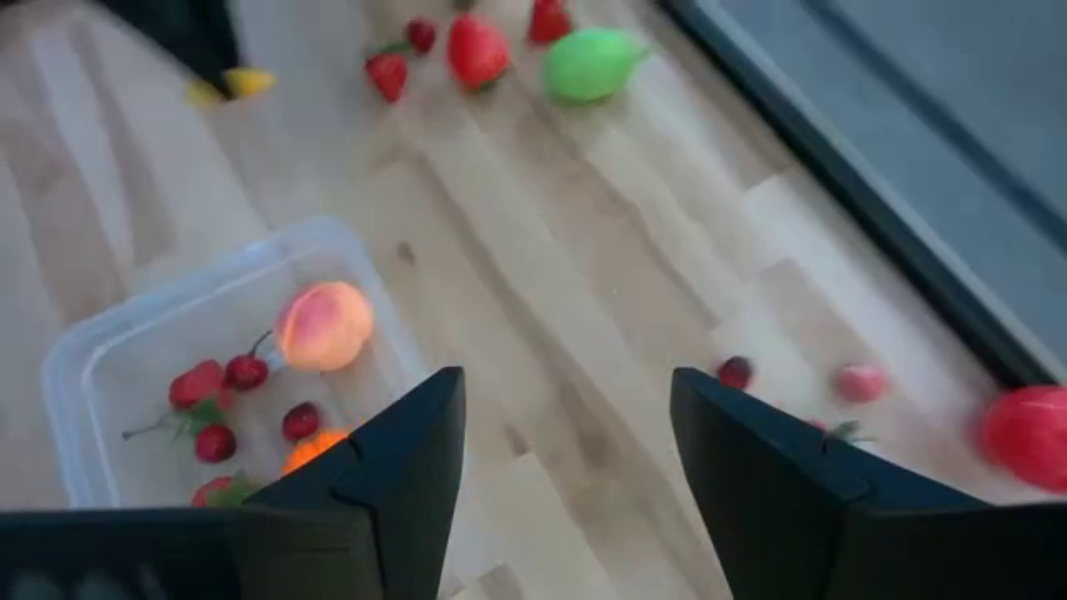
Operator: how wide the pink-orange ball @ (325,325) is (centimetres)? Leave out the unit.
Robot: 5.1
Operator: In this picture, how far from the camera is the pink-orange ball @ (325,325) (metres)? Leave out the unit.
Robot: 0.303
